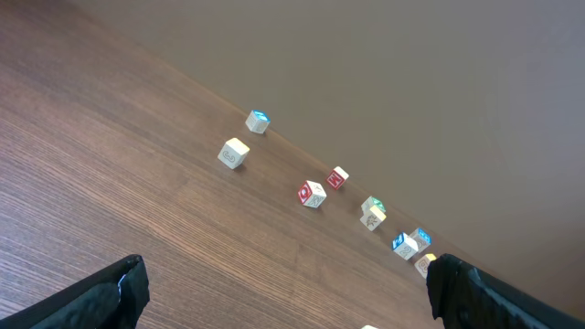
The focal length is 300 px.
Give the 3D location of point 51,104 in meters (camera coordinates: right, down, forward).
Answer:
(-0.272, -0.068, 0.329)

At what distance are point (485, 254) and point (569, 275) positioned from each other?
0.212 metres

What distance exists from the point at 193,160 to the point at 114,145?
3.69 inches

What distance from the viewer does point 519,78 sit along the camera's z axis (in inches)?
20.78

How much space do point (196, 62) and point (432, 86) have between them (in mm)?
455

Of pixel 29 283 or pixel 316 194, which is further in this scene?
pixel 316 194

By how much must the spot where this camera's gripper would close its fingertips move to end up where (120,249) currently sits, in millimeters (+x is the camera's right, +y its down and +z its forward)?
(-146, 37, 154)

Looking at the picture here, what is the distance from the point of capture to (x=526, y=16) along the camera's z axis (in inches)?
19.11

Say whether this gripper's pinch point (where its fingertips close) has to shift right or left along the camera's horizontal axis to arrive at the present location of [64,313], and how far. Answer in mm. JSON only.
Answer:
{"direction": "left", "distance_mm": 48}

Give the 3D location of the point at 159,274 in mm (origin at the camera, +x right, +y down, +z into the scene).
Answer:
(-115, 93, 252)

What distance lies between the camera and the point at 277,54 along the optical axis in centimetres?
55.8

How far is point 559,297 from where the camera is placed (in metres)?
0.756

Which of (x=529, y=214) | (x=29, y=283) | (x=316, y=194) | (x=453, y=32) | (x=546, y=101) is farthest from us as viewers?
(x=529, y=214)

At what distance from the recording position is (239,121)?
57.0cm

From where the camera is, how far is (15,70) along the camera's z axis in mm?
339

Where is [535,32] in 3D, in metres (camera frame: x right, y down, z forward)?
(0.406, -0.223, 0.494)

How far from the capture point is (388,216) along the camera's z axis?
0.619 meters

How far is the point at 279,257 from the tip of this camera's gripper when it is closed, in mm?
266

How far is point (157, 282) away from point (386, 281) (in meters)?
0.322

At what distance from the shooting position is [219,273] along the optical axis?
11.26 inches

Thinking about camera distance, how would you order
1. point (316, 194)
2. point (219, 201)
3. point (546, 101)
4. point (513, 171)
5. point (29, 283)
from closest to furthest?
1. point (29, 283)
2. point (219, 201)
3. point (316, 194)
4. point (546, 101)
5. point (513, 171)

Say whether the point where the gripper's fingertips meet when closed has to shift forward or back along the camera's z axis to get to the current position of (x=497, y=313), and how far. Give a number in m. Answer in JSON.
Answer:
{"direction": "back", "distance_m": 0.027}

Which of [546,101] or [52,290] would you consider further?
[546,101]

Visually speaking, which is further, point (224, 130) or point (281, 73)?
point (281, 73)

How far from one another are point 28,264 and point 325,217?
0.363m

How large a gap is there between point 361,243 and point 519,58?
0.426 m

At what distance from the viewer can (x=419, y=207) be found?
26.60 inches
